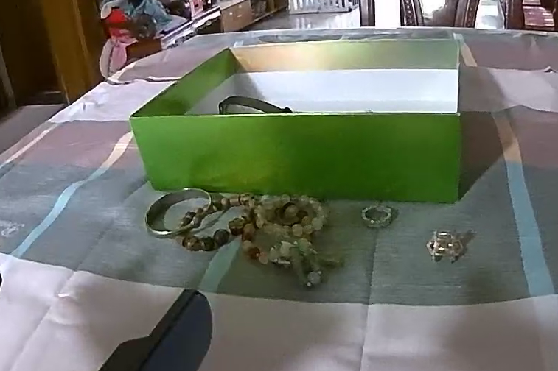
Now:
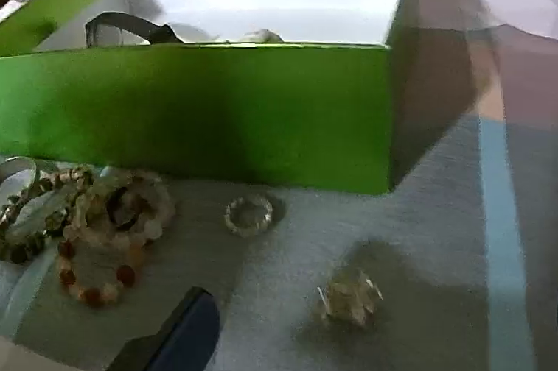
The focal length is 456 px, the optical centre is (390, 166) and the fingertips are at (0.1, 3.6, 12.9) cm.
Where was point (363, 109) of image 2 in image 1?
[440, 153]
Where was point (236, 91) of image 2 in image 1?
[351, 145]
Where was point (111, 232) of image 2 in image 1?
[288, 226]
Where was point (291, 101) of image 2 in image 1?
[390, 150]
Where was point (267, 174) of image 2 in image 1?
[383, 193]
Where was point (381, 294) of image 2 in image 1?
[464, 247]
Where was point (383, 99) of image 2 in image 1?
[454, 146]
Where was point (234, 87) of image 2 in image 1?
[349, 142]
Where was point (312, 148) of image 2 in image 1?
[406, 178]
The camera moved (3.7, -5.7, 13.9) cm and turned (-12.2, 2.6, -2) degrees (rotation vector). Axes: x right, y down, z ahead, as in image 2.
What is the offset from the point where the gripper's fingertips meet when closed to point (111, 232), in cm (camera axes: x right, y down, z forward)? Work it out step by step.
Same point in image 1: (288, 226)
Lens distortion: too large to triangulate
Depth ≈ 17.8 cm
Right of the camera ≈ -12.8 cm
Down from the camera ≈ 3.0 cm
Offset = (right, down, depth) − fingertips = (-12.8, 3.0, 17.8) − (0.1, 3.6, 12.9) = (-12.9, -0.6, 4.9) cm
Between the fingers? no
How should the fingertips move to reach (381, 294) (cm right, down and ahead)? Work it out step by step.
Same point in image 1: (464, 247)
Lens distortion: small
Without the rotation = (464, 247) rotated by (12.2, -2.6, 2) degrees = (441, 151)
Disparity in y = 151 − 294 = -143 px
Pixels from centre = 151 − 166 = -15 px
Depth = (focal length × move down − pixels from centre × move ahead) / disparity = (456 × (-5.7) − (-15) × 13.9) / (-143) = (-2599.2 − (-208.5)) / (-143) = -2390.7 / (-143) = 16.7 cm
Right of the camera = (x − centre x) × depth / focal length = (381 − 390) × 16.7 / 456 = -0.3 cm
Down from the camera = (y − centre y) × depth / focal length = (294 − 166) × 16.7 / 456 = 4.7 cm
Offset = (right, down, depth) − fingertips = (-0.3, 4.7, 16.7) − (0.1, 3.6, 12.9) = (-0.4, 1.1, 3.8) cm
Between the fingers? no
